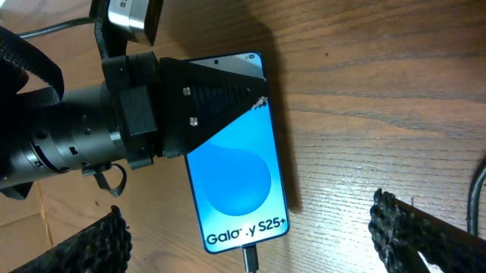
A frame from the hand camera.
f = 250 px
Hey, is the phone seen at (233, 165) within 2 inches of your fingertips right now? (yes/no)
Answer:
no
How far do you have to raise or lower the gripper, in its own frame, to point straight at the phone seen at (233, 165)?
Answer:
down: 1.3 inches
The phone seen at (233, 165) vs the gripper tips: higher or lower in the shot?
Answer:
higher
